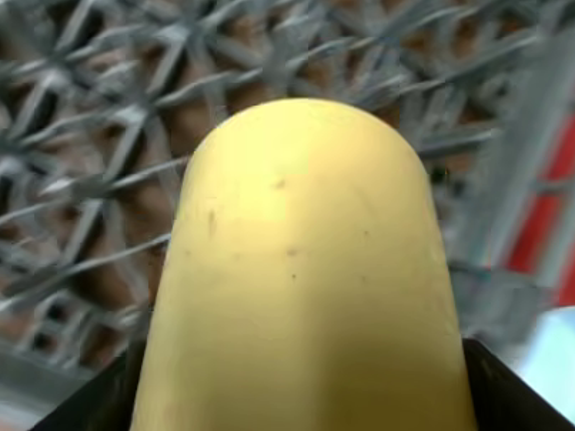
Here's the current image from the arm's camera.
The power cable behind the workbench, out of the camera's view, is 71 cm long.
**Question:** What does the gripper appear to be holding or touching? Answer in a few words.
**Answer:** A yellow, rounded object

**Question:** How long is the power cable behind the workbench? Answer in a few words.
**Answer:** 71 cm long

**Question:** How far from the camera would you say the spot at (x=181, y=112) is? Use m.
**Answer:** 0.276 m

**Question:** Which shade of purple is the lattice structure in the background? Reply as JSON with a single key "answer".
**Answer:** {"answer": "The lattice is grey, not purple"}

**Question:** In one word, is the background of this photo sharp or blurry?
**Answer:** Blurry

